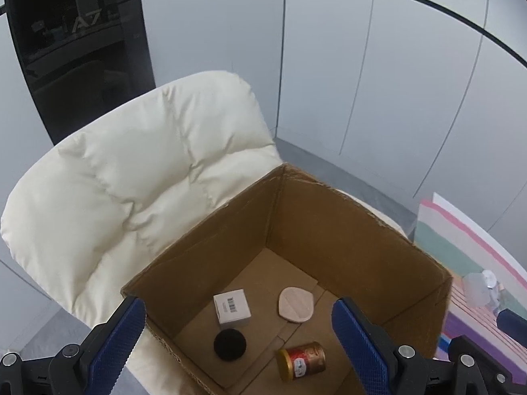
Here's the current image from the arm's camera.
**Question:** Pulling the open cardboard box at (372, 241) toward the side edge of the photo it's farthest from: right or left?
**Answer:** left

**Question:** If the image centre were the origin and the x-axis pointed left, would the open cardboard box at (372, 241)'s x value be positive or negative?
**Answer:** negative

